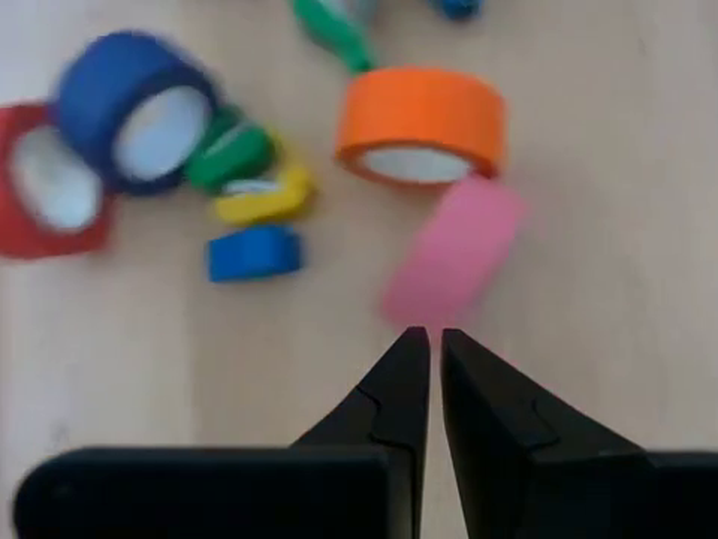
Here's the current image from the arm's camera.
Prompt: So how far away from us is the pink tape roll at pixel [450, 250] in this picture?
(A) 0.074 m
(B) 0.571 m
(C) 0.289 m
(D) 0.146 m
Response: D

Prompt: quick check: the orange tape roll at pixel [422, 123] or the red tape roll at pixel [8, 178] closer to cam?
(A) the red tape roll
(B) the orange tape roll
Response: B

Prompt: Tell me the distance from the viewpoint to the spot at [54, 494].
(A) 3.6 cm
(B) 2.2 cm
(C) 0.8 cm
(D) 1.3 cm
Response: A

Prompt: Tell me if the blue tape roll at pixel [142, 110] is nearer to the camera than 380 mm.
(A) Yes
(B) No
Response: A

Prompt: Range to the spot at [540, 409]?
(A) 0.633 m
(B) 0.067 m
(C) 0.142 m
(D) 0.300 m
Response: B

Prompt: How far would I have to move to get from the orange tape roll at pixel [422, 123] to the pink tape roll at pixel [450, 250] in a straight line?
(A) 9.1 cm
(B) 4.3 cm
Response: B

